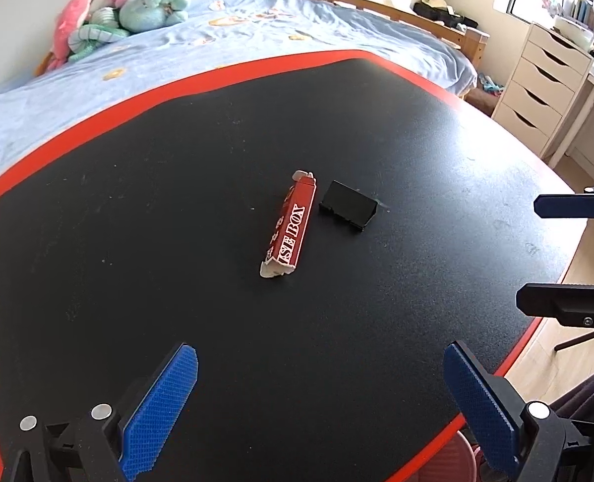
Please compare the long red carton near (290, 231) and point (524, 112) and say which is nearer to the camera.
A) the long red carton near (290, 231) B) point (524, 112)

A

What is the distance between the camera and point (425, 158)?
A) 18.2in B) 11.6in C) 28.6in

B

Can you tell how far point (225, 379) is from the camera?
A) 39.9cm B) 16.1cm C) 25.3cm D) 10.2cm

B

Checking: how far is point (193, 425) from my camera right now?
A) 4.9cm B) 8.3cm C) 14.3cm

C

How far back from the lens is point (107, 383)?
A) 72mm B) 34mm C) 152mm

C

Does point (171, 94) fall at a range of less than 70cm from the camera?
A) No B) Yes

B

